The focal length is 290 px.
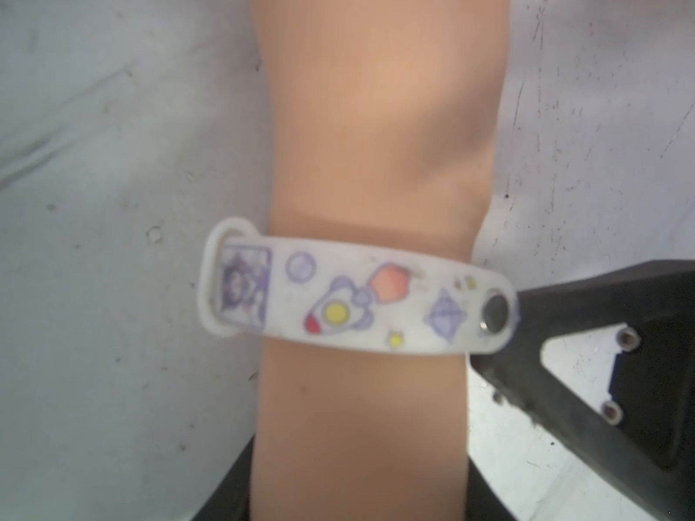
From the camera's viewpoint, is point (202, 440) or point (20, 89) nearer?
point (20, 89)

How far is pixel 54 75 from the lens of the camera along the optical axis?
0.064m

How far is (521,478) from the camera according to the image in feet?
0.441

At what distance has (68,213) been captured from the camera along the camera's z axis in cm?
6.8

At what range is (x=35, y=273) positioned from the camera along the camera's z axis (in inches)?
2.64

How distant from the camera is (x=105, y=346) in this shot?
0.073 metres

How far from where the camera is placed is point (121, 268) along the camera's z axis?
7.2 cm

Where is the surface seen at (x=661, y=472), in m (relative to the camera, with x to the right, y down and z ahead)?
(0.077, 0.049, 0.070)

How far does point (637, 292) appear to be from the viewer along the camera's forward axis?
6.6 cm

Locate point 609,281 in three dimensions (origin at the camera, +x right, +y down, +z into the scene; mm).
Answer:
(61, 5, 66)

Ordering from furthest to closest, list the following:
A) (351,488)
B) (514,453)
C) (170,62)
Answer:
(514,453)
(170,62)
(351,488)

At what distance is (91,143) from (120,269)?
1.08 inches

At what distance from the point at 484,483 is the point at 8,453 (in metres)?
0.106

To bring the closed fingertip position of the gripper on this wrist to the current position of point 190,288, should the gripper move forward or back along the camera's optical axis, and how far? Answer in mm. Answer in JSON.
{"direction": "back", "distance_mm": 18}

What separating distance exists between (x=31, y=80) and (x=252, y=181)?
0.047m

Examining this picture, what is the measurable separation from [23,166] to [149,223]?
25 mm

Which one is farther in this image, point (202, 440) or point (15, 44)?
point (202, 440)

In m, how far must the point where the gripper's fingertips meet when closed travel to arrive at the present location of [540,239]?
0.096

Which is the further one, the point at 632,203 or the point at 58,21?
the point at 632,203

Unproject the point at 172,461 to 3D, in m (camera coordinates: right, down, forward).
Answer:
(-0.048, 0.051, 0.082)

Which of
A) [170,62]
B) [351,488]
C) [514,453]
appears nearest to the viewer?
[351,488]

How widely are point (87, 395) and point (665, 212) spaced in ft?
0.808

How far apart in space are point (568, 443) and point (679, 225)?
0.166m

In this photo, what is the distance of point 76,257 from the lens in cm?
6.9

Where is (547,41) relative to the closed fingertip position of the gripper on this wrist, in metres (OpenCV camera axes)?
(0.071, -0.125, 0.009)

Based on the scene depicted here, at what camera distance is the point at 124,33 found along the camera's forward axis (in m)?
0.067

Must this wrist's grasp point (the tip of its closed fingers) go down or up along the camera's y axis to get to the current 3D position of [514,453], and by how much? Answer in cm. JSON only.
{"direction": "down", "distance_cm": 3.2}
